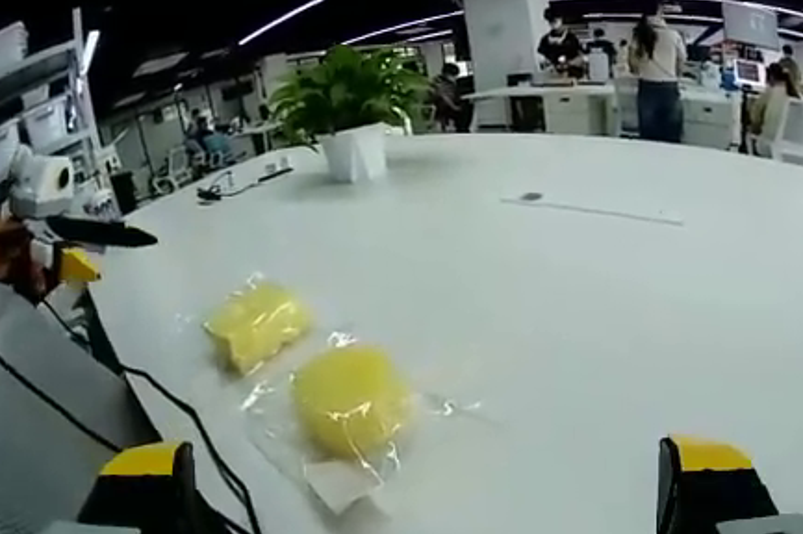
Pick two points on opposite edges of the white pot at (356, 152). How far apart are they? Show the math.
Physical span ≈ 13.5 cm
Opposite edges: (328, 161), (384, 149)
Apparent span = sqrt((384 - 328)^2 + (161 - 149)^2) = 57 px
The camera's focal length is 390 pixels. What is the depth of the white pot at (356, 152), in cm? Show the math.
Distance = focal length * physical span / apparent span = 390 * 13.5 / 57 = 92.4 cm
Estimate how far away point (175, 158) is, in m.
4.959
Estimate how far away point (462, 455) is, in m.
0.232
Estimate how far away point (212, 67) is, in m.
5.160
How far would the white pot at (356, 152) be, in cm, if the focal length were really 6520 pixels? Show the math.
Distance = focal length * physical span / apparent span = 6520 * 13.5 / 57 = 1544.2 cm
